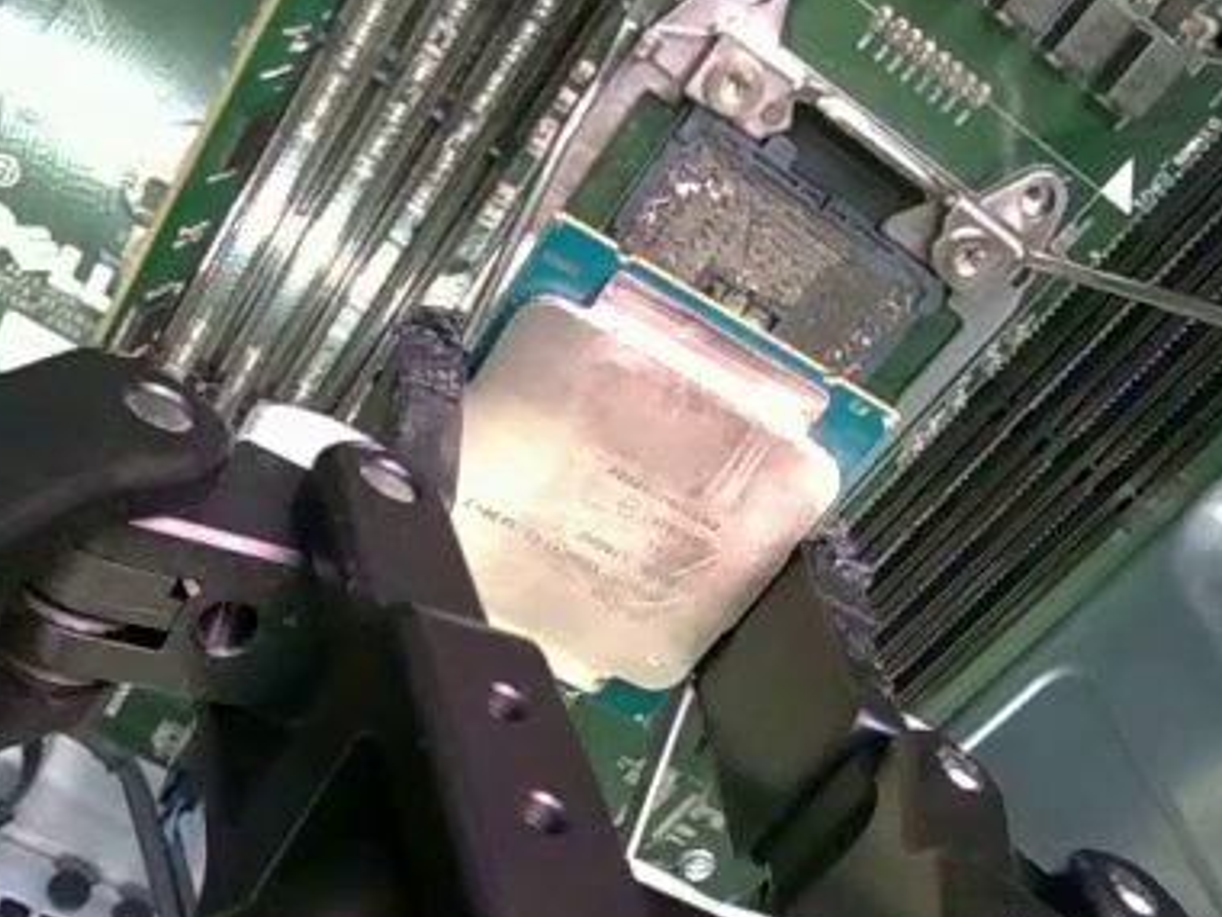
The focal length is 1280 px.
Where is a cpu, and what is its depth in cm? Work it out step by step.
Position in the image: (651, 461)
Endpoints: (464, 386), (774, 569)
Apparent size = √((774 − 464)² + (569 − 386)²) = 360 px
Physical size ≈ 4.2 cm
Depth = focal length × physical size / apparent size = 1280 × 4.2 / 360 = 14.9 cm
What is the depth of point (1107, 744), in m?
0.220
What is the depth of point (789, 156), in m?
0.194
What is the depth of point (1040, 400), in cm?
21.7
